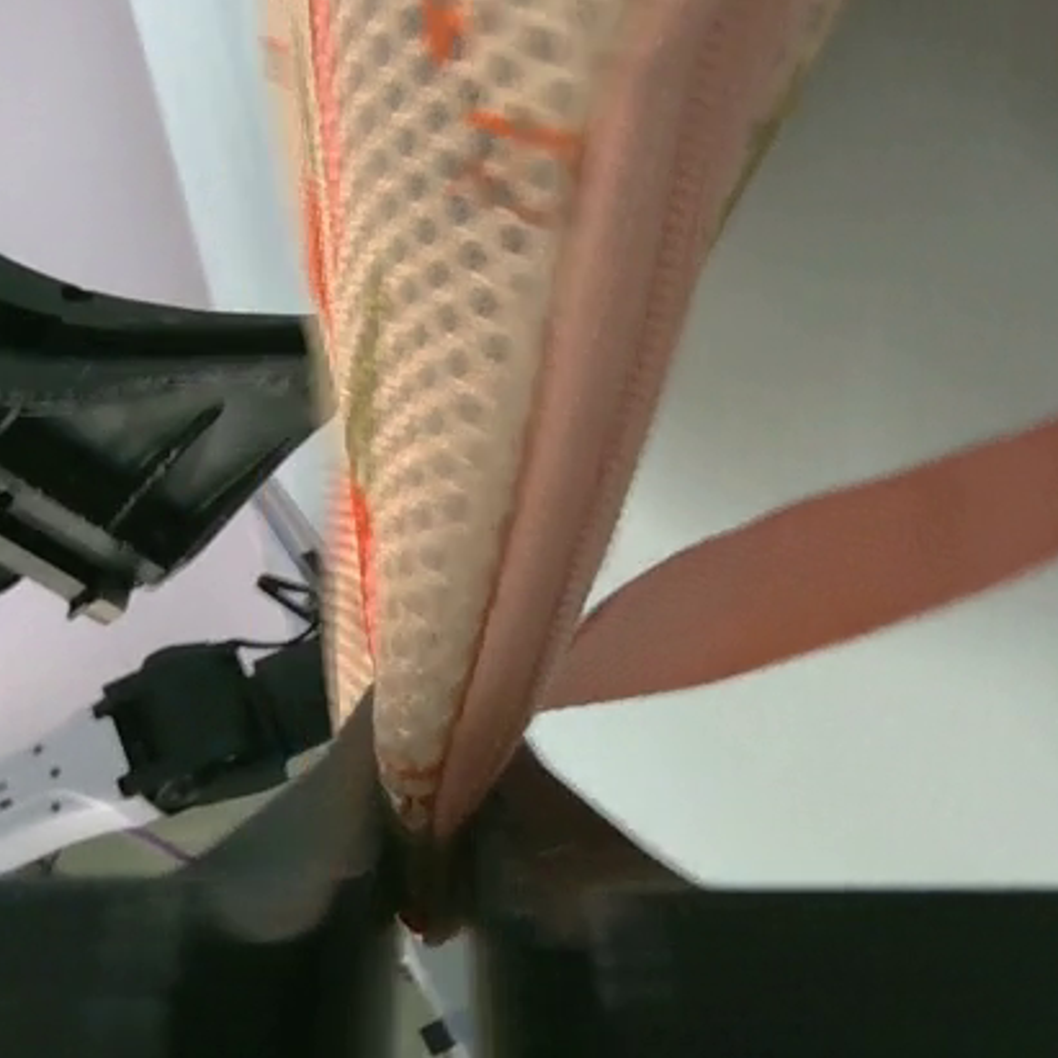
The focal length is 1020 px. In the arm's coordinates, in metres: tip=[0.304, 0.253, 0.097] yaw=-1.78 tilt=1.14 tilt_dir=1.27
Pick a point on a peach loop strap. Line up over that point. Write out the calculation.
Peach loop strap: at (897, 536)
Where the gripper would land: (834, 538)
Error right in the image ≈ 0.006 m
Error up in the image ≈ 0.003 m
Image right, in the arm's axes = (cos(yaw), sin(yaw)) = (cos(-1.78), sin(-1.78)) = (-0.208, -0.978)
Image up, in the arm's axes = (-sin(yaw), cos(yaw)) = (0.978, -0.208)
Move = error right · image right + error up · image up = 0.006 · (-0.208, -0.978) + 0.003 · (0.978, -0.208) = (0.002, -0.006) m
Target = tip + move = (0.304, 0.253) + (0.002, -0.006) = (0.306, 0.247) m
Distance to move = √(0.002² + (-0.006)²) = 0.006 m
Lined up already (within 0.02 m)? 0.006 < 0.02, so yes
